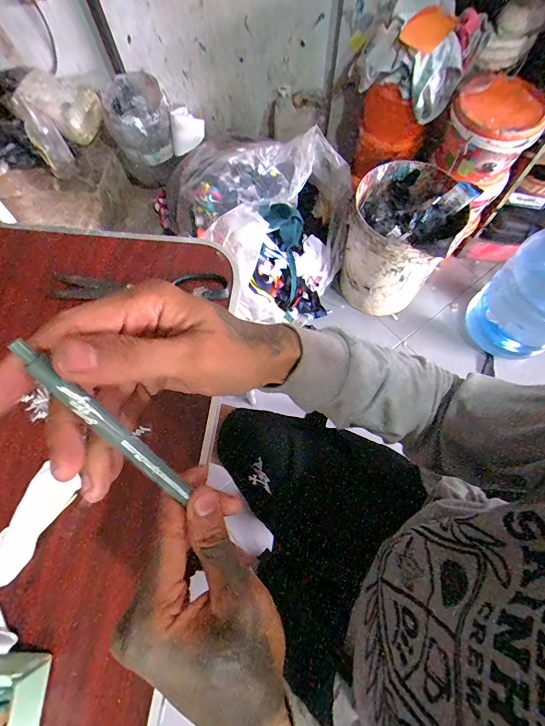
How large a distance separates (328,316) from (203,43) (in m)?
0.91

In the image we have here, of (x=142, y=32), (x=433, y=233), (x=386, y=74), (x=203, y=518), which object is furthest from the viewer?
(x=142, y=32)

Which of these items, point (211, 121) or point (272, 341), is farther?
point (211, 121)

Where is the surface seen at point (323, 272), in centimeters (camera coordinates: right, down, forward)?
(16.4, -29.2, 115.0)

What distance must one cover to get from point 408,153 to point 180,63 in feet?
2.53

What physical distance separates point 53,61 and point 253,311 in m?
1.08

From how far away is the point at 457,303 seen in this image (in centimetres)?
121.1

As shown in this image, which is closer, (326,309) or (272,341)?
(272,341)

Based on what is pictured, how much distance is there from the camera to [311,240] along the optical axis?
109.7 centimetres

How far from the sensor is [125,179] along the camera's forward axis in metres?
1.31

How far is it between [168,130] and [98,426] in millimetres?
1323

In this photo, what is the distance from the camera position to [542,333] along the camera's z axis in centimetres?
93.3

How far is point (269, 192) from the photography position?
3.244 ft

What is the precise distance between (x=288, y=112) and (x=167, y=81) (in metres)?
0.41

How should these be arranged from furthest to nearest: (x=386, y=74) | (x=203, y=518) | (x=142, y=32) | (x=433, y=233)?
1. (x=142, y=32)
2. (x=433, y=233)
3. (x=386, y=74)
4. (x=203, y=518)

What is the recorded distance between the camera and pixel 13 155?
1241 millimetres

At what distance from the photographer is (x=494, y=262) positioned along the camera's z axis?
120.5 cm

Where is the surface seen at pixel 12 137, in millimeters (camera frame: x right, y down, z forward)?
(-903, -784, 1243)

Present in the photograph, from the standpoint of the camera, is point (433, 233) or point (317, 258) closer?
point (433, 233)

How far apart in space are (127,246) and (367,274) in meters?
0.72

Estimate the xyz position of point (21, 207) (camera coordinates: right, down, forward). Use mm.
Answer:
(-833, -517, 1186)

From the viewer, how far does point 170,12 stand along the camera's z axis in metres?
1.03

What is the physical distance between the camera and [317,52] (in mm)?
1001
